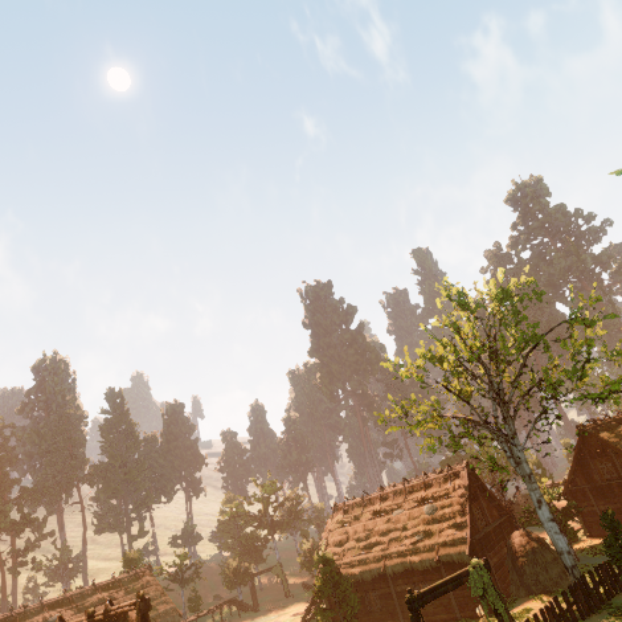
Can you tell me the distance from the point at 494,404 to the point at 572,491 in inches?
736

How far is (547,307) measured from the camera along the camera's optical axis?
75.7 m

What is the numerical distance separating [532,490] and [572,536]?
1193 cm

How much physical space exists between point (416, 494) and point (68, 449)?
64362 millimetres

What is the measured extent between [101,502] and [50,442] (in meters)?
12.7

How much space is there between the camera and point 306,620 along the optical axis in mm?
32812

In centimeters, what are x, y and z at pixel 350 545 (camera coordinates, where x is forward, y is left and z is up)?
(3006, -292, -1730)

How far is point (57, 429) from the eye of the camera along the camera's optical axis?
7199cm

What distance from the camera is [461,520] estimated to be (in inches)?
995

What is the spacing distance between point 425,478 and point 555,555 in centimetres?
935

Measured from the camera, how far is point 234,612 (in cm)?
4573

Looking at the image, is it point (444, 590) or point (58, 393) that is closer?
point (444, 590)

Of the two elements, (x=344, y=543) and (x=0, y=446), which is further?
(x=0, y=446)

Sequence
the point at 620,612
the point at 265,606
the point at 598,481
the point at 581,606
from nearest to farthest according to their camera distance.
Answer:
1. the point at 620,612
2. the point at 581,606
3. the point at 598,481
4. the point at 265,606

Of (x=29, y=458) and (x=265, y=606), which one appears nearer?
(x=265, y=606)

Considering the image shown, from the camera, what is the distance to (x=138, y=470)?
74.7m

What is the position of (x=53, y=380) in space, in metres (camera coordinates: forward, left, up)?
(80.50, 47.67, -13.40)

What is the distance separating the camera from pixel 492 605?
47.5 ft

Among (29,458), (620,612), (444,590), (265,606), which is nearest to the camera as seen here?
(444,590)

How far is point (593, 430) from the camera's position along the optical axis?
3080 cm

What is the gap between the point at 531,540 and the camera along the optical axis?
22854mm

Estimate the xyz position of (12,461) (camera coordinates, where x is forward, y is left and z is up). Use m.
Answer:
(62.90, 43.42, -22.31)

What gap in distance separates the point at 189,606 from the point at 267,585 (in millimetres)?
16573
